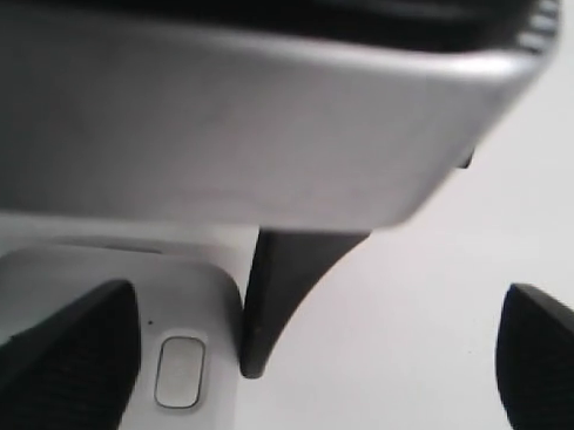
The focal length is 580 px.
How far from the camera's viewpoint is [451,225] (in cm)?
22.5

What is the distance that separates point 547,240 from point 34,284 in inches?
7.37

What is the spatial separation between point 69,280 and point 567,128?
0.710 ft

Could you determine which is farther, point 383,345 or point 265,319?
point 383,345

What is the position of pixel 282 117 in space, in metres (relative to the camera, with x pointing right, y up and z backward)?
(0.000, 0.008, -0.045)

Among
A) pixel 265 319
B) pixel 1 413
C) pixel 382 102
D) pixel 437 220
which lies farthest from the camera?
pixel 437 220

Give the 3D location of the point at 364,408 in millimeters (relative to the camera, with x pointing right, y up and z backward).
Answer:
(25, -63, -192)

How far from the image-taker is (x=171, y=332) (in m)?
0.162

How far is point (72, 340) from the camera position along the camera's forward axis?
0.306 feet

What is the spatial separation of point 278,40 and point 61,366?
0.228ft

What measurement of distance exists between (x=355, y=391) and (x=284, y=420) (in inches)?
0.99

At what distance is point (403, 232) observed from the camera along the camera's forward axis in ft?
0.720

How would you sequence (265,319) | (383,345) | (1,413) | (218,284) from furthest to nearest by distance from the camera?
(383,345)
(218,284)
(265,319)
(1,413)

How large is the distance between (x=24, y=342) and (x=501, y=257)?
0.182 m

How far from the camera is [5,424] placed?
75 millimetres

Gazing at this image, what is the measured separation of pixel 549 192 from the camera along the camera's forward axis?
0.791ft

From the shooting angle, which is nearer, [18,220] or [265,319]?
[265,319]

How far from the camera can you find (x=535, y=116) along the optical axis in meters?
0.256

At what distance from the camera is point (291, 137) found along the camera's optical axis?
4.7cm

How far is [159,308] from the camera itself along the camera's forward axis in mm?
164

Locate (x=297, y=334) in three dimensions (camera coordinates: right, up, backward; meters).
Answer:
(0.004, -0.040, -0.196)

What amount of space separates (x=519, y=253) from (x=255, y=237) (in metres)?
0.105

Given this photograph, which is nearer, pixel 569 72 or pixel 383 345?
pixel 383 345
